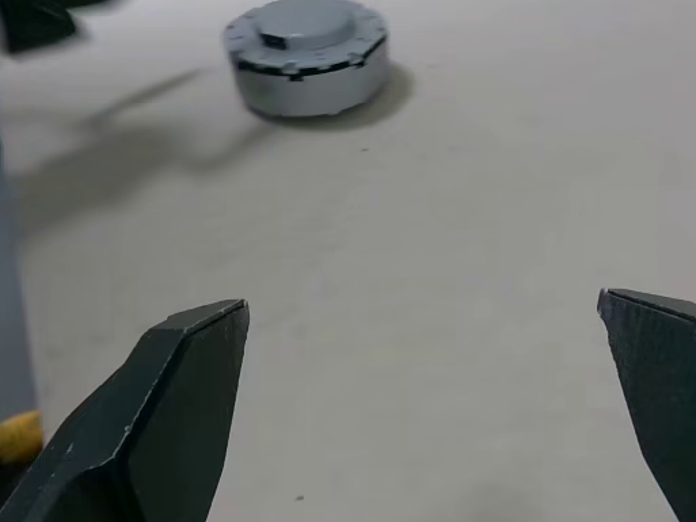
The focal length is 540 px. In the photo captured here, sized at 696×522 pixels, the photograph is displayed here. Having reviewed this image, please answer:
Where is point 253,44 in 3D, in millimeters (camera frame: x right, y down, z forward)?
(-49, -114, 277)

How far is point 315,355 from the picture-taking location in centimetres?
19.0

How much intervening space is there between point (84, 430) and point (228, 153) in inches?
9.26

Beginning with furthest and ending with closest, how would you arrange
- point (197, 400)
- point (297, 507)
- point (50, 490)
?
1. point (297, 507)
2. point (197, 400)
3. point (50, 490)

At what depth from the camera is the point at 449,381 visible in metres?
0.18

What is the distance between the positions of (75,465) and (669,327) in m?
0.08

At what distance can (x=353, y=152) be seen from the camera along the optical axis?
278 millimetres

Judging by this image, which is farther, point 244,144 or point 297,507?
point 244,144

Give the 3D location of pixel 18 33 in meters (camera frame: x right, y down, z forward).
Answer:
(-0.131, -0.091, 0.211)

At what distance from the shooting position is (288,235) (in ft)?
0.77

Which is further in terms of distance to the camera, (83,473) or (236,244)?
(236,244)

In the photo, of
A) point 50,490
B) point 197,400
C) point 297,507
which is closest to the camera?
point 50,490

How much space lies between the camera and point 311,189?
0.26m

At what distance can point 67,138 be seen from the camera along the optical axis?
300mm

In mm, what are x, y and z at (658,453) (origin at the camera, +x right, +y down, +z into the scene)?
(49, 30, 81)

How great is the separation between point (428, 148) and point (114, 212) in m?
0.16

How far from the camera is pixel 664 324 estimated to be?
8.2cm

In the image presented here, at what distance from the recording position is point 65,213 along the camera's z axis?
0.25 meters

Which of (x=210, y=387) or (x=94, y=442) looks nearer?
(x=94, y=442)

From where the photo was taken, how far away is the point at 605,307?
0.10 meters

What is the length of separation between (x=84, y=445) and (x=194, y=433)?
0.056 feet

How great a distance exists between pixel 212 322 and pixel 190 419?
1.9 cm

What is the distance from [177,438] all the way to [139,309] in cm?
15.5
